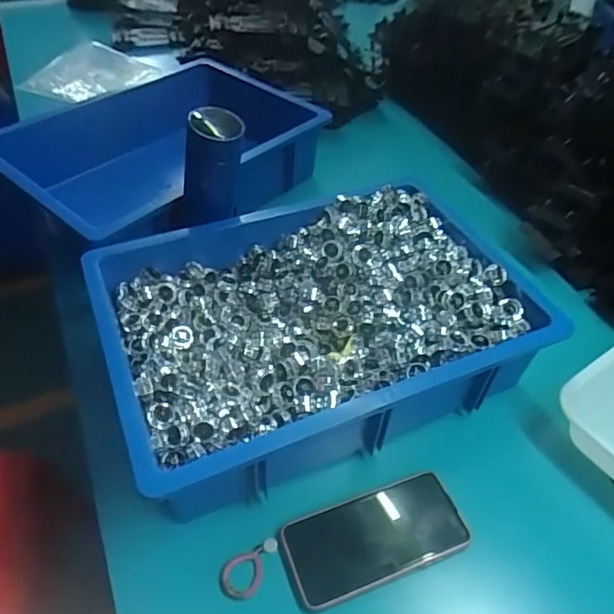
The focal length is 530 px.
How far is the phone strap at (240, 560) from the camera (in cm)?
47.4
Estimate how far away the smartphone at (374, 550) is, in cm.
49.4
